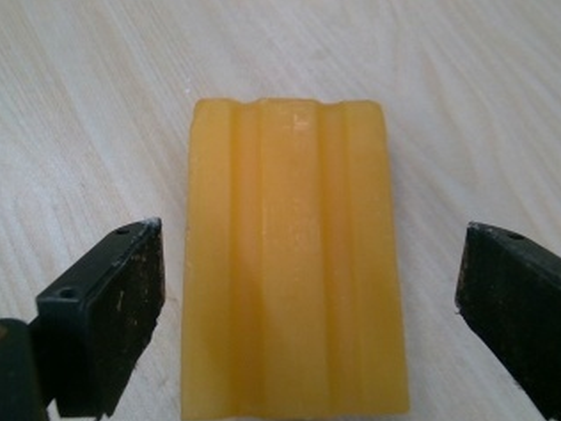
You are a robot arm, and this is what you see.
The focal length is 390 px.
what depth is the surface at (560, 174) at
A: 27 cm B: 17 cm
B
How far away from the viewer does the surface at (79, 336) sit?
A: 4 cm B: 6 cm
B
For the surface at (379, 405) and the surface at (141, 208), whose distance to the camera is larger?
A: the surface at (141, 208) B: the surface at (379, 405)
A
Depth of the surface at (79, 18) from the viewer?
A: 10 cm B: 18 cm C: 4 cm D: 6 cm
B
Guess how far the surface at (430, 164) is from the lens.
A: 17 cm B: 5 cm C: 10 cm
A
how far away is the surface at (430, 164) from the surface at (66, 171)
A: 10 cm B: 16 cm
B
